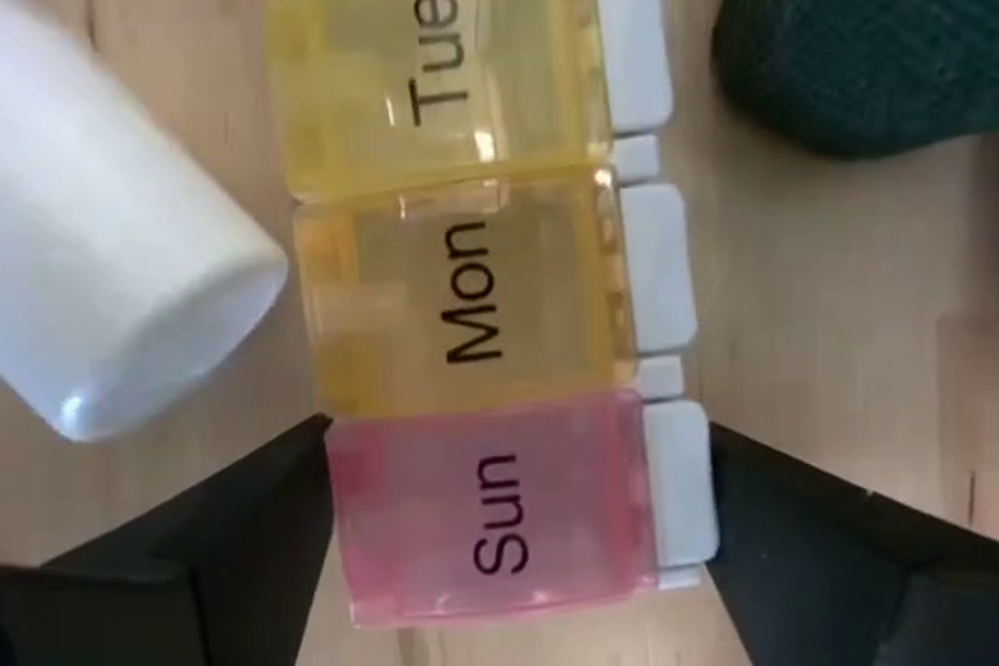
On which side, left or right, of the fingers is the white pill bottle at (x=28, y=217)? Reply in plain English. Left, as far as I can tell.
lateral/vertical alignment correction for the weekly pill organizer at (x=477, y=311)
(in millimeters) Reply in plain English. Roughly 7 millimetres left and 30 millimetres up.
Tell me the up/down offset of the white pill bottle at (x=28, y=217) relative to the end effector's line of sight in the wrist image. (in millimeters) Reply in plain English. 43 millimetres up in the wrist view.
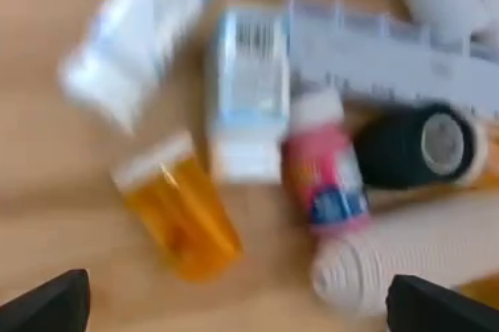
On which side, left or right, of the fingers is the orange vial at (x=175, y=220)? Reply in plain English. Left, as far as I can tell.
